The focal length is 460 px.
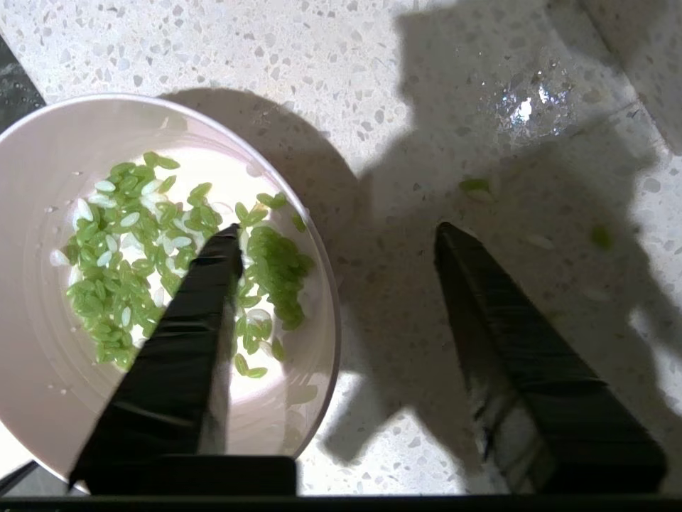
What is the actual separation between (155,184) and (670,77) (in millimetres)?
154

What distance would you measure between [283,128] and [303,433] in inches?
3.83

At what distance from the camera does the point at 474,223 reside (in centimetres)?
15.3

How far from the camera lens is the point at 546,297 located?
154mm

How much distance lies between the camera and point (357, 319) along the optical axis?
0.164 meters

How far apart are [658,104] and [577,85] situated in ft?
0.070

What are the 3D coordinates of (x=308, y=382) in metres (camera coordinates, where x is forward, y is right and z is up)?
(0.144, -0.011, -0.040)

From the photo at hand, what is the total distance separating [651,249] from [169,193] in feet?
0.521

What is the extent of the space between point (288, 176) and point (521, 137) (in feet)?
0.247

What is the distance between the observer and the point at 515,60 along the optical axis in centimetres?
14.1

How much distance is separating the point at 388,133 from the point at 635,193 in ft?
0.252

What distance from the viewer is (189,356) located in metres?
0.086

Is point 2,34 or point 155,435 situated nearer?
point 155,435

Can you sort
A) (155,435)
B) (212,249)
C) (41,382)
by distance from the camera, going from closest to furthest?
(155,435) < (212,249) < (41,382)

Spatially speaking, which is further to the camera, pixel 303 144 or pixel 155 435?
pixel 303 144

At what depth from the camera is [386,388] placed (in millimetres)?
168

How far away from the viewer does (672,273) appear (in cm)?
14.8

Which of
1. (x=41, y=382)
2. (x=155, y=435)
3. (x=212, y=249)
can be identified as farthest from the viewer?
(x=41, y=382)

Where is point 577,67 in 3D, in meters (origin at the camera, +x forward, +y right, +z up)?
(0.139, 0.069, 0.055)

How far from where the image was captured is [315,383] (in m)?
0.139

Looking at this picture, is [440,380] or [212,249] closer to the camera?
[212,249]

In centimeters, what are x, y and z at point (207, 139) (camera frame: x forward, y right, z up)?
(14.9, -4.5, 3.9)

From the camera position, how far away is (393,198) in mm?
154
